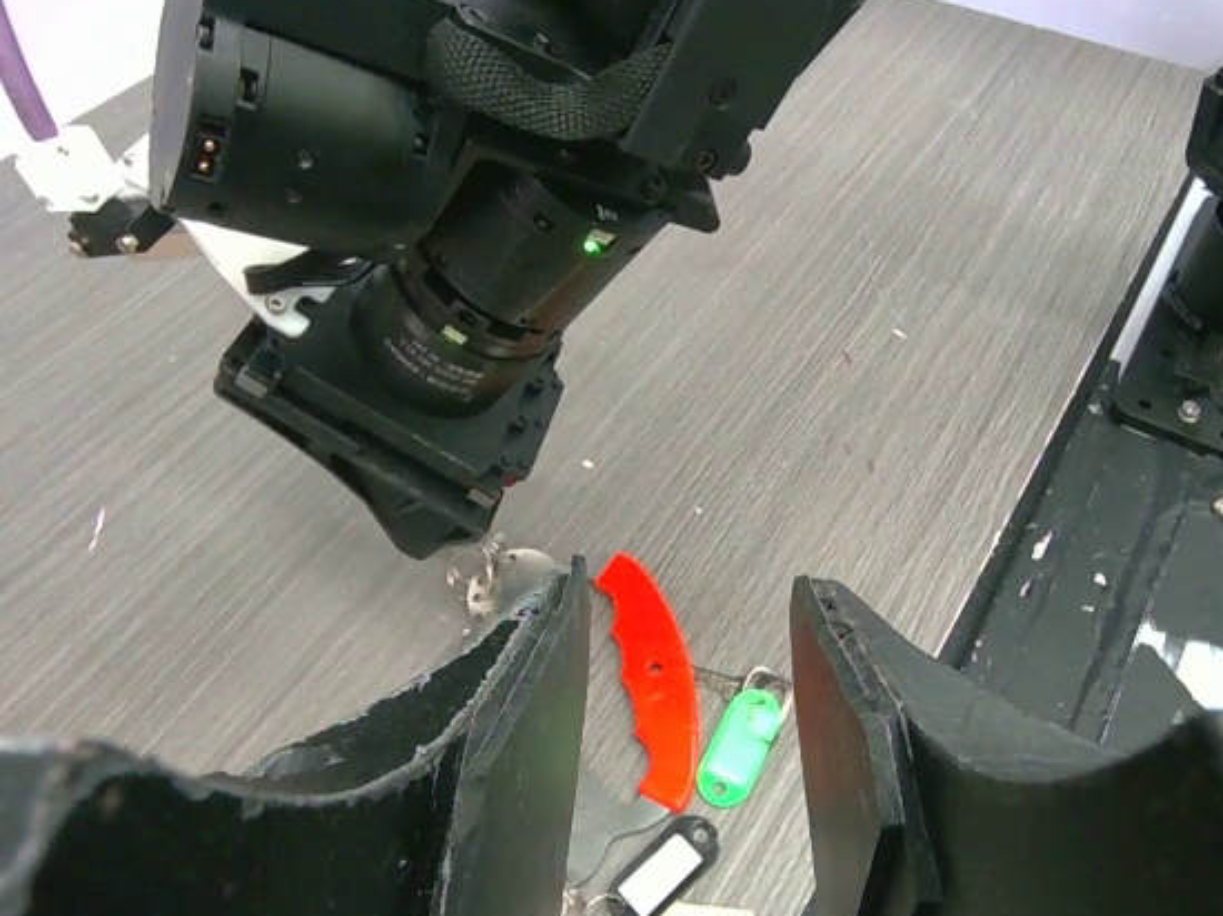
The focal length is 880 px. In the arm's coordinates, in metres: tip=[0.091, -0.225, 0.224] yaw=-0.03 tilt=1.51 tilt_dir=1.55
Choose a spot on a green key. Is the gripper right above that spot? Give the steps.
Green key: pixel (748, 730)
Where the gripper would land: (718, 881)
Error right in the image ≈ 0.012 m
Error up in the image ≈ 0.055 m
Image right, in the arm's axes = (cos(yaw), sin(yaw)) = (cos(-0.03), sin(-0.03)) = (1.000, -0.030)
Image up, in the arm's axes = (-sin(yaw), cos(yaw)) = (0.030, 1.000)
Move = error right × image right + error up × image up = 0.012 × (1.000, -0.030) + 0.055 × (0.030, 1.000) = (0.014, 0.055) m
Goal = tip + move = (0.091, -0.225) + (0.014, 0.055) = (0.105, -0.170) m
Length of the move = √(0.014² + 0.055²) = 0.057 m
Lined up (within 0.02 m)? 0.057 ≥ 0.02, so no
